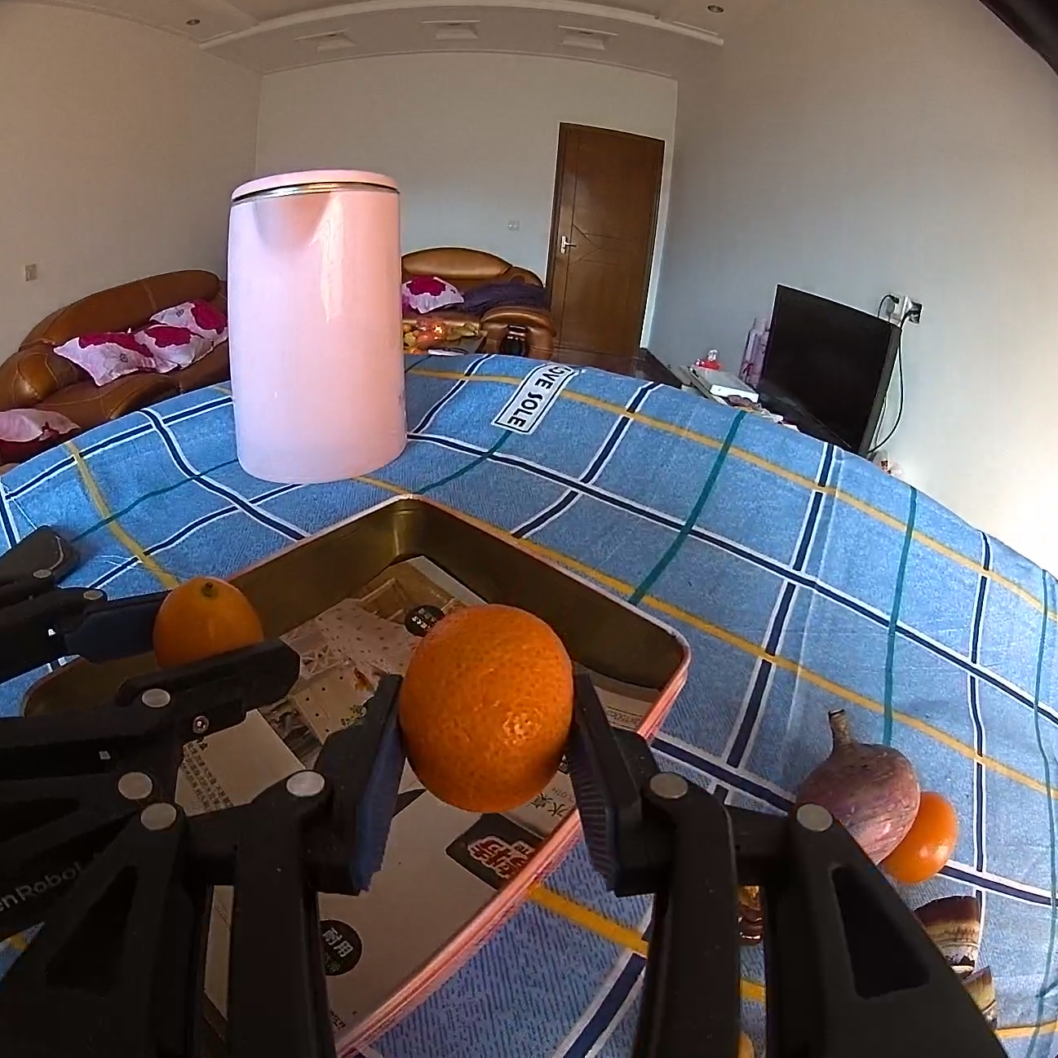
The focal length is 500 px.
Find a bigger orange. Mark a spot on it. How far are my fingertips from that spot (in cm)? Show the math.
Where the fingertips would meet: pixel (485, 698), depth: about 12.9 cm
Bigger orange: pixel (486, 719), depth: about 9.1 cm
Forward = object depth - fingertip depth = 9.1 - 12.9 = -3.8 cm
Right of the fingertips: about 0.0 cm
Down from the fingertips: about -0.7 cm
Total distance = sqrt(forward^2 + right^2 + down^2) = sqrt((-3.8)^2 + 0.0^2 + (-0.7)^2) = 3.9 cm
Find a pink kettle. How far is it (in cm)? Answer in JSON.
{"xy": [316, 325], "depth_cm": 27.8}
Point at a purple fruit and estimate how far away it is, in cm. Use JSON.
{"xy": [860, 794], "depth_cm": 11.5}
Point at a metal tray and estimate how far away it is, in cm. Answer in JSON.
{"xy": [638, 630], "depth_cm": 17.7}
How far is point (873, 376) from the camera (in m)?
1.06
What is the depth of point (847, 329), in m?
1.15
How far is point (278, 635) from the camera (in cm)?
21.1
